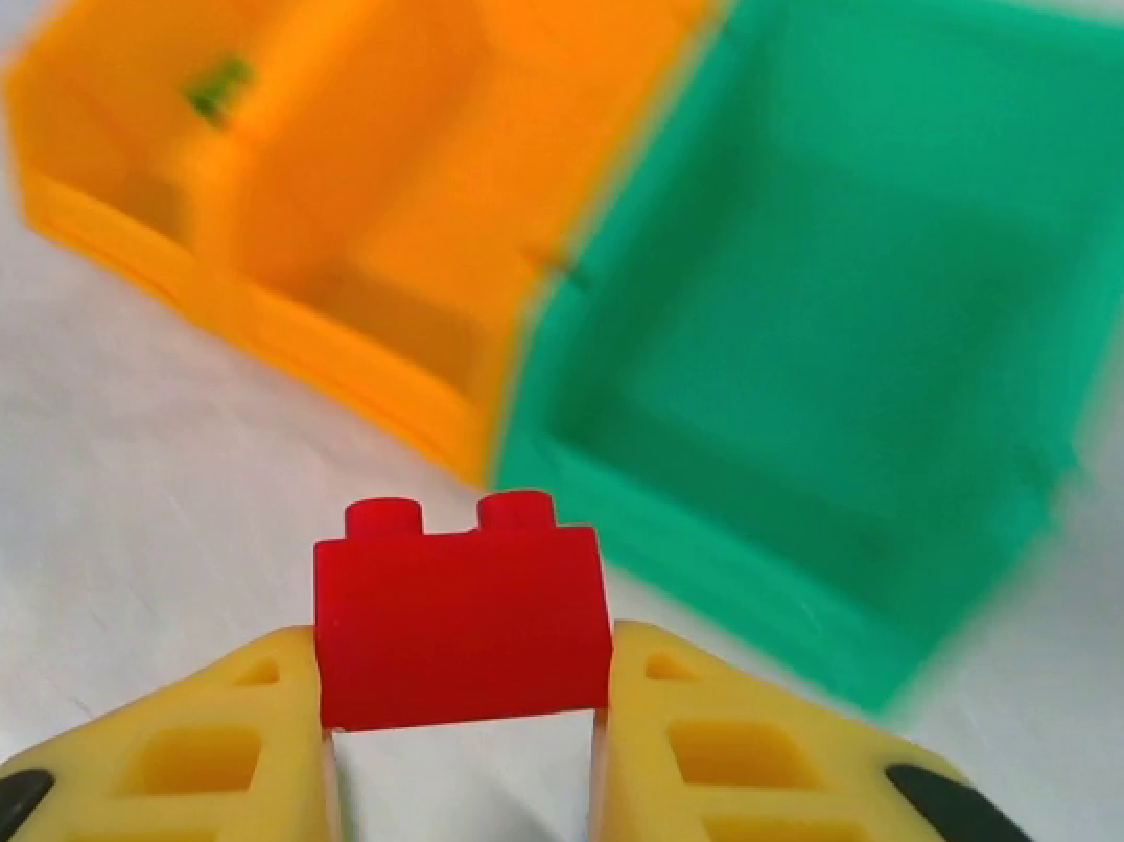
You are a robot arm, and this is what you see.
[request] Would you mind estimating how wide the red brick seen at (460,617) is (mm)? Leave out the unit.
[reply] 19
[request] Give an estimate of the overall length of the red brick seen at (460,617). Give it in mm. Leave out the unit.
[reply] 31
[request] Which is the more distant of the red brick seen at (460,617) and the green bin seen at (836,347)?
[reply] green bin
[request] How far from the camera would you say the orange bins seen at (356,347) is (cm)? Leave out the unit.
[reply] 26
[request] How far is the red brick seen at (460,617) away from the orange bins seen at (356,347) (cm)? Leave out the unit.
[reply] 18
